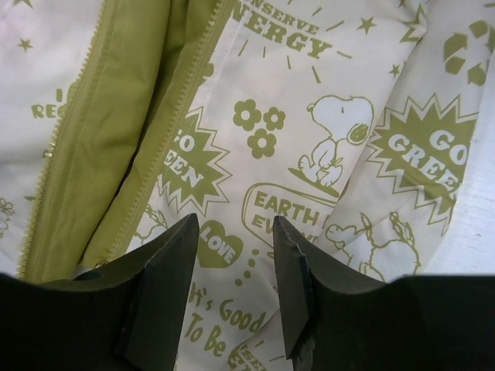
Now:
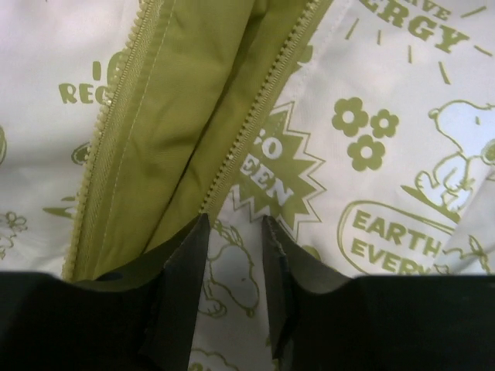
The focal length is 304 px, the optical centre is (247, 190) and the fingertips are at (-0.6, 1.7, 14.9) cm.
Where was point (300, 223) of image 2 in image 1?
[209, 202]
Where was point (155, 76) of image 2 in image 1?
[97, 96]
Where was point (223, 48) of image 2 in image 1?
[144, 71]
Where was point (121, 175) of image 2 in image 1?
[74, 169]
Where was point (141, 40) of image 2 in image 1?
[88, 72]
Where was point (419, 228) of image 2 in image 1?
[300, 201]
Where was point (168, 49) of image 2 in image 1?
[107, 76]
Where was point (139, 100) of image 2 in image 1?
[86, 114]
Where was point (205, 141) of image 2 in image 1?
[143, 143]
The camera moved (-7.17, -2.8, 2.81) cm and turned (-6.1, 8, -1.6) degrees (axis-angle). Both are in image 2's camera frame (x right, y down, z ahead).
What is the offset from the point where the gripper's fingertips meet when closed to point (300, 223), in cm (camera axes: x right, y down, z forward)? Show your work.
Match in image 1: (209, 202)
Lens distortion: small
Corrected for the turn = (209, 202) rotated by (6.1, -8, 1.6) degrees = (165, 168)
Disparity in x = 165 - 300 = -135 px
Pixels from centre = 165 - 247 = -82 px
Depth = (focal length * move right - pixels from centre * move ahead) / disparity = (304 * (-7.17) - (-82) * 2.81) / (-135) = (-2179.68 - (-230.42)) / (-135) = -1949.26 / (-135) = 14.4 cm
Right of the camera = (x - centre x) * depth / focal length = (300 - 247) * 14.4 / 304 = 2.5 cm
Down from the camera = (y - centre y) * depth / focal length = (223 - 190) * 14.4 / 304 = 1.6 cm
Offset = (right, down, depth) - fingertips = (2.5, 1.6, 14.4) - (-0.6, 1.7, 14.9) = (3.1, -0.1, -0.5) cm
Would the fingertips close on that exact spot? maybe
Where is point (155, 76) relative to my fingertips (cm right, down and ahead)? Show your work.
Match in image 1: (97, 96)
Lens distortion: small
Corrected for the turn = (97, 96) rotated by (6.1, -8, 1.6) degrees = (35, 44)
Disparity in x = 35 - 155 = -120 px
Pixels from centre = 35 - 247 = -212 px
Depth = (focal length * move right - pixels from centre * move ahead) / disparity = (304 * (-7.17) - (-212) * 2.81) / (-120) = (-2179.68 - (-595.72)) / (-120) = -1583.96 / (-120) = 13.2 cm
Right of the camera = (x - centre x) * depth / focal length = (155 - 247) * 13.2 / 304 = -4.0 cm
Down from the camera = (y - centre y) * depth / focal length = (76 - 190) * 13.2 / 304 = -5.0 cm
Offset = (right, down, depth) - fingertips = (-4.0, -5.0, 13.2) - (-0.6, 1.7, 14.9) = (-3.4, -6.7, -1.7) cm
Would the fingertips close on that exact spot? no
